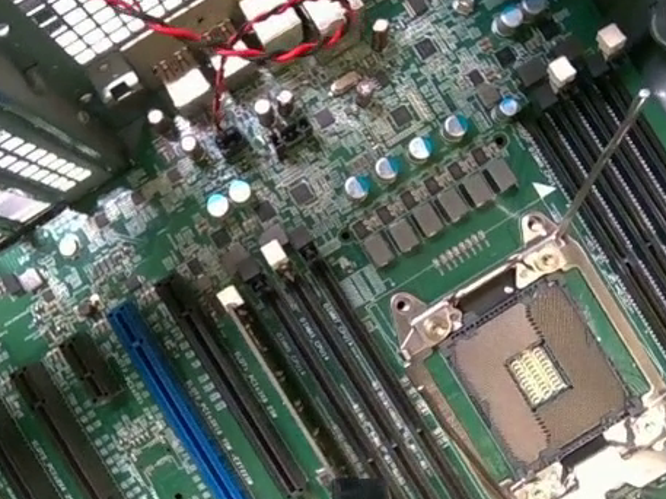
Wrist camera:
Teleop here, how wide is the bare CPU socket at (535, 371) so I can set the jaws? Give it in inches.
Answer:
1.9 in
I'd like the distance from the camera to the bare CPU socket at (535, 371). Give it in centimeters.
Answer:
20.8 cm
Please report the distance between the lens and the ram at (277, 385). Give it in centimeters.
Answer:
20.4 cm
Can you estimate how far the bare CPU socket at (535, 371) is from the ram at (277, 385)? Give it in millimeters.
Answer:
94 mm
